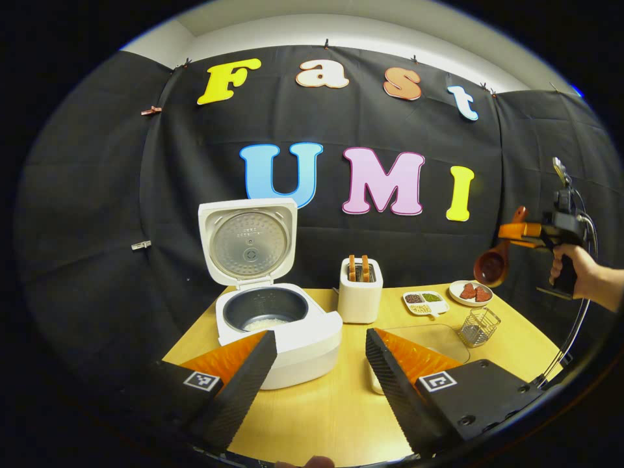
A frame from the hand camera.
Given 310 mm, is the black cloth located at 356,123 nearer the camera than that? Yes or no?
no
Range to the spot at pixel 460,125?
673 mm
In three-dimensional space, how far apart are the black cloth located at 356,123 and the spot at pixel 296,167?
327 mm
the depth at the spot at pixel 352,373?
370 mm
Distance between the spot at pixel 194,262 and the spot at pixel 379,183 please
882 mm
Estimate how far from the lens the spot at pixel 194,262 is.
823 mm
